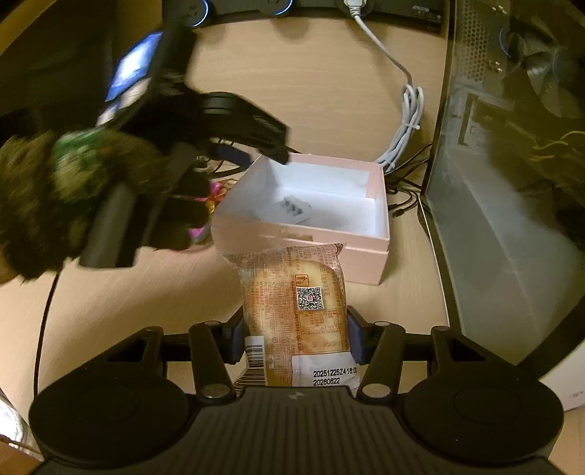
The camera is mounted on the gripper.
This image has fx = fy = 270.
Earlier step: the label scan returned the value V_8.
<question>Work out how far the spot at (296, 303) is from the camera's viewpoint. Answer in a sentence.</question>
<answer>The distance between the lens and the spot at (296, 303) is 0.112 meters.</answer>
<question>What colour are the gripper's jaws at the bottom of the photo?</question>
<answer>The gripper's jaws are black.</answer>
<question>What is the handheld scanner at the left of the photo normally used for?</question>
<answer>Scanning barcodes</answer>
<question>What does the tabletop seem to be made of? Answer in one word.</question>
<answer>Wood</answer>
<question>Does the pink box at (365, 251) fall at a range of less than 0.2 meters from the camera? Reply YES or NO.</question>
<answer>NO.</answer>
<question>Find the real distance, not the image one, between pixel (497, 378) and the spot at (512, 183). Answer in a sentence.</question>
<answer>The direct distance between pixel (497, 378) and the spot at (512, 183) works out to 0.189 meters.</answer>
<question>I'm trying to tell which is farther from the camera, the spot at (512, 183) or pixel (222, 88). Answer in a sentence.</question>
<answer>Looking at the spot at (512, 183) and pixel (222, 88), the one further back is pixel (222, 88).</answer>
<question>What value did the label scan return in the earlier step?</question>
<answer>V_8</answer>
